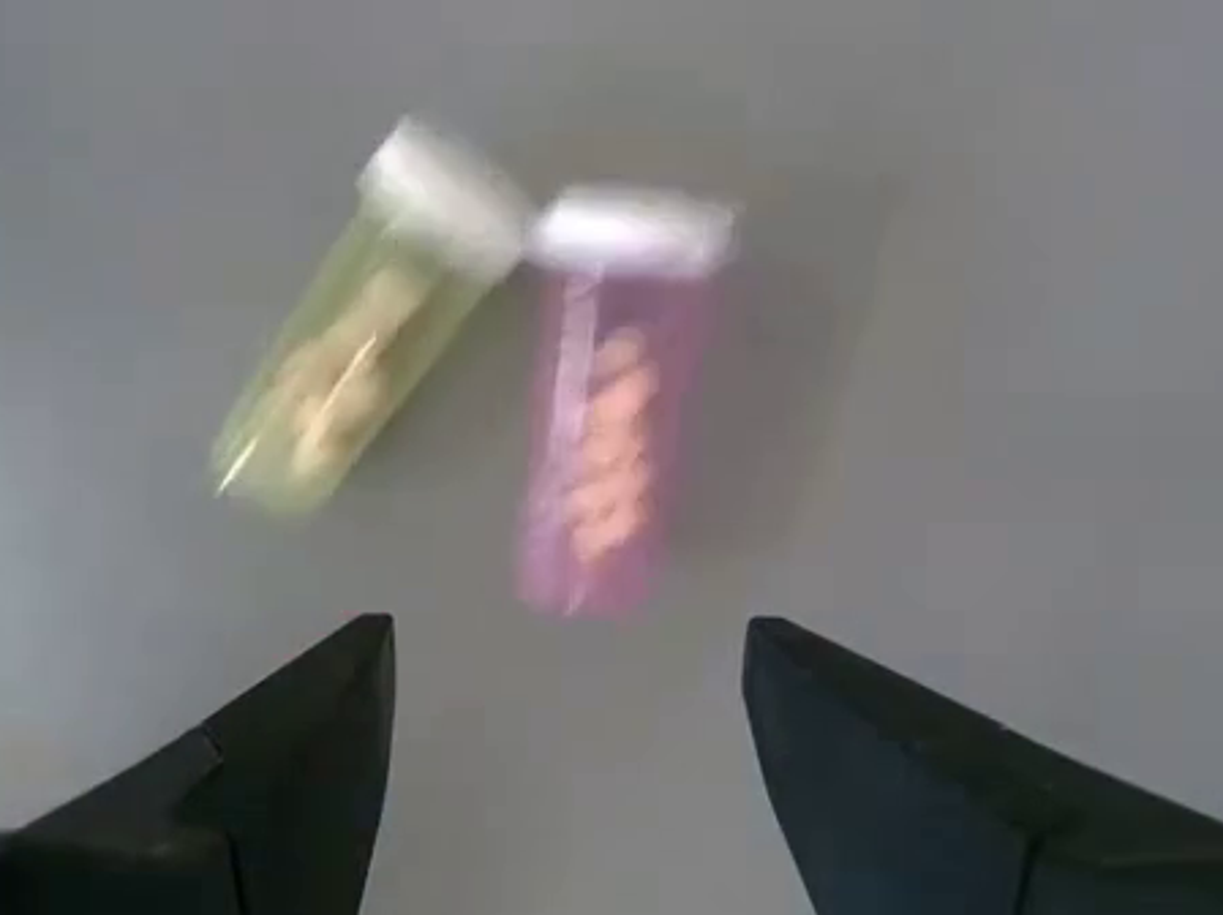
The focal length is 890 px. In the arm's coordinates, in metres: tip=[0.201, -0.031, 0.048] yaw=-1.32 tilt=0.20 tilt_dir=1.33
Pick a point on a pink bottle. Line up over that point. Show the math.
Pink bottle: pixel (608, 434)
Spot straight below the gripper: (604, 518)
Offset right in the picture ≈ 0.000 m
Offset up in the picture ≈ 0.017 m
Picture right, in the arm's axes = (cos(yaw), sin(yaw)) = (cos(-1.32), sin(-1.32)) = (0.248, -0.969)
Picture up, in the arm's axes = (-sin(yaw), cos(yaw)) = (0.969, 0.248)
Move = offset right × picture right + offset up × picture up = 0.000 × (0.248, -0.969) + 0.017 × (0.969, 0.248) = (0.016, 0.004) m
Target = tip + move = (0.201, -0.031) + (0.016, 0.004) = (0.217, -0.027) m
Distance to move = √(0.016² + 0.004²) = 0.016 m
Lined up to begin with (within 0.02 m)? 0.016 < 0.02, so yes
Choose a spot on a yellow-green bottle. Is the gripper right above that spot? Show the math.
Yellow-green bottle: pixel (350, 344)
Spot straight below the gripper: (604, 518)
Offset right in the picture ≈ -0.044 m
Offset up in the picture ≈ 0.034 m
Picture right, in the arm's axes = (cos(yaw), sin(yaw)) = (cos(-1.32), sin(-1.32)) = (0.248, -0.969)
Picture up, in the arm's axes = (-sin(yaw), cos(yaw)) = (0.969, 0.248)
Move = offset right × picture right + offset up × picture up = -0.044 × (0.248, -0.969) + 0.034 × (0.969, 0.248) = (0.022, 0.051) m
Target = tip + move = (0.201, -0.031) + (0.022, 0.051) = (0.223, 0.020) m
Distance to move = √(0.022² + 0.051²) = 0.056 m
Lined up (within 0.02 m)? 0.056 ≥ 0.02, so no
